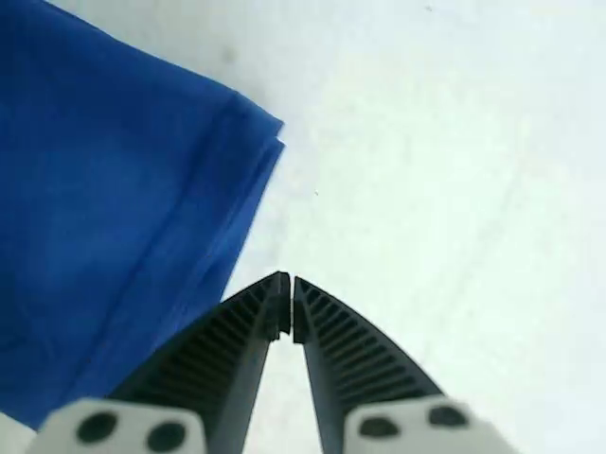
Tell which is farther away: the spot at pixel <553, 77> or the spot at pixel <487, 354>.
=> spot at pixel <487, 354>
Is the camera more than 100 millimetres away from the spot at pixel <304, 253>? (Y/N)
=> Y
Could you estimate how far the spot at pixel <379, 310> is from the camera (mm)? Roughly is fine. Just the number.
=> 192
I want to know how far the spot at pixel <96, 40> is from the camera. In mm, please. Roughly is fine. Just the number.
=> 147
